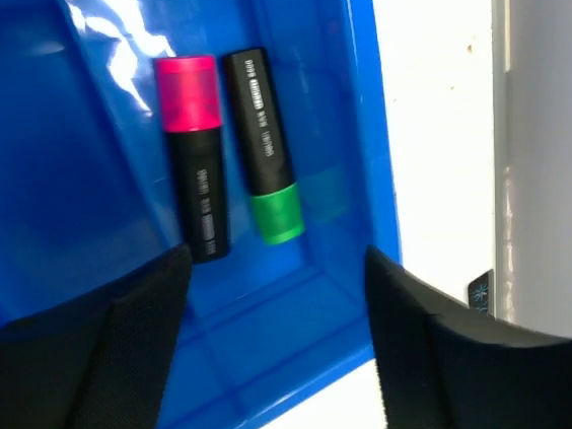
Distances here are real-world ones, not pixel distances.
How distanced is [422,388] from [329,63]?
117 mm

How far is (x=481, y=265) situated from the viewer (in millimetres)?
363

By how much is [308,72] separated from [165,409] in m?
0.169

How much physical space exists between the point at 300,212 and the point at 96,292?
14.7 centimetres

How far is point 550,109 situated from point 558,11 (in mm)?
70

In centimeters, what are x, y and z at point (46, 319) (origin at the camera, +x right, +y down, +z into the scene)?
(-4.9, 2.1, 8.1)

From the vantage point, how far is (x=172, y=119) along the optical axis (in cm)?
18.3

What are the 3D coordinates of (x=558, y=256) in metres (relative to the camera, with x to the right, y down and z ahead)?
(0.249, 0.038, 0.356)

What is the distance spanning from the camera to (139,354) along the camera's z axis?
4.05 inches

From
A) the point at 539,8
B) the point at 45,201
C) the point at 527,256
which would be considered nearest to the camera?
the point at 45,201

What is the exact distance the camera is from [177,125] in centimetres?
18.3

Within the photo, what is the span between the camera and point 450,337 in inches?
2.74

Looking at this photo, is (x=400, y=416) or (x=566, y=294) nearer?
(x=400, y=416)

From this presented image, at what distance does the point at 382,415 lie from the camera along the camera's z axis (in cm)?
37.7

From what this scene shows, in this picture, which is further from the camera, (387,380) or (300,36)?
(300,36)

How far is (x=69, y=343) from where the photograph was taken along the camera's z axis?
2.79 inches

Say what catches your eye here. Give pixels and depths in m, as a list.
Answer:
- tray [358, 113]: 0.148 m

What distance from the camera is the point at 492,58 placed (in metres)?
0.291
